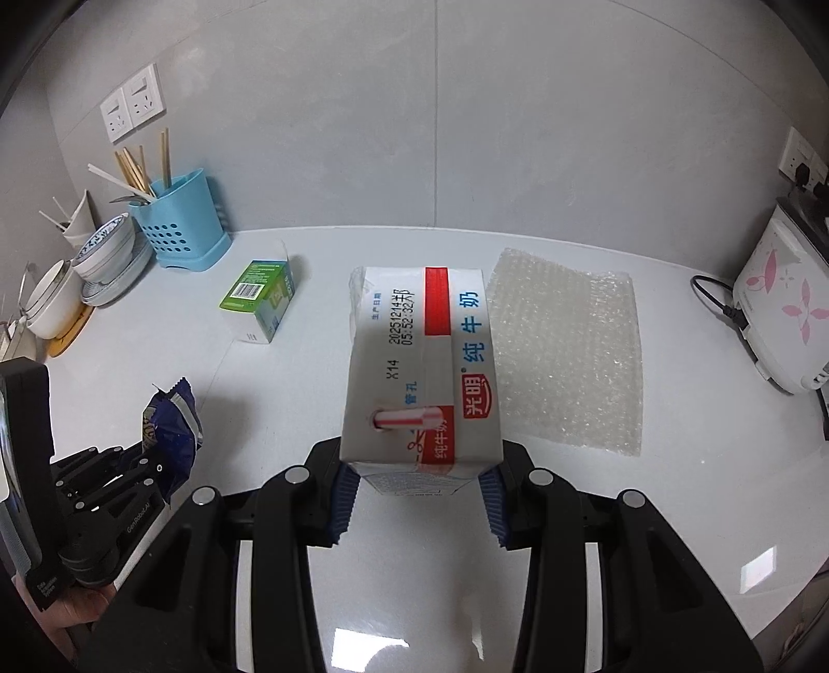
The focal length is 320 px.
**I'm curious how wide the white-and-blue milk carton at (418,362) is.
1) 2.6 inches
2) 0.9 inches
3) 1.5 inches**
3

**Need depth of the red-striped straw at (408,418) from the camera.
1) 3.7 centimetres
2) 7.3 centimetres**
2

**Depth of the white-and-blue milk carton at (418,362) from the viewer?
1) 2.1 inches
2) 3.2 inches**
2

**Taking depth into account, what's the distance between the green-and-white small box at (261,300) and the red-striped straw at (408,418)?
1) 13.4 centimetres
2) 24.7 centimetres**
2

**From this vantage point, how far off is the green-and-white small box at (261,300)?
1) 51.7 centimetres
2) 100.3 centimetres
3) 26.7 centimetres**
3

